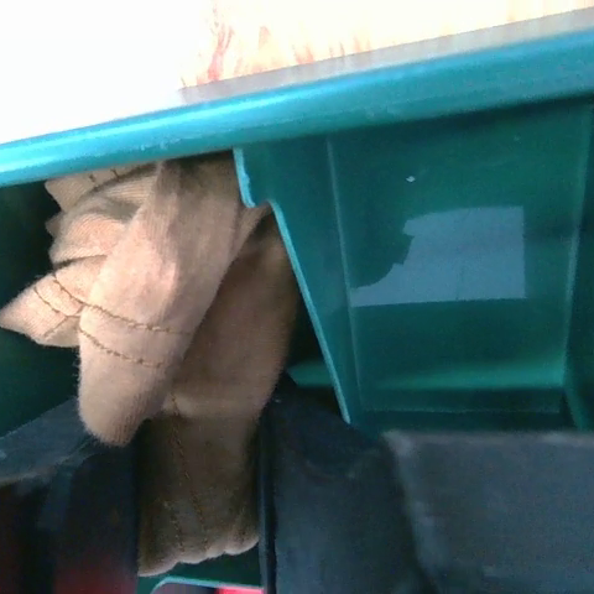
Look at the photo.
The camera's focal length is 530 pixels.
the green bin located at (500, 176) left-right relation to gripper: right
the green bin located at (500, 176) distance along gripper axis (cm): 2
